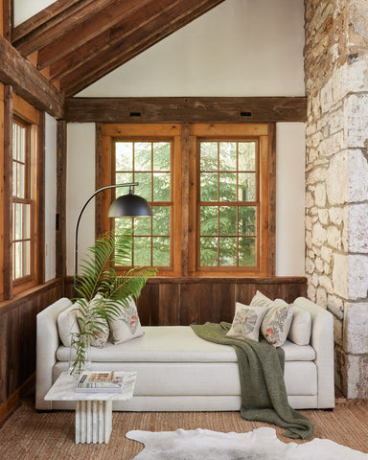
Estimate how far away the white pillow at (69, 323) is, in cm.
402.3
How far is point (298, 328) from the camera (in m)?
4.12
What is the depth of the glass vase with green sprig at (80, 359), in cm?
376.8
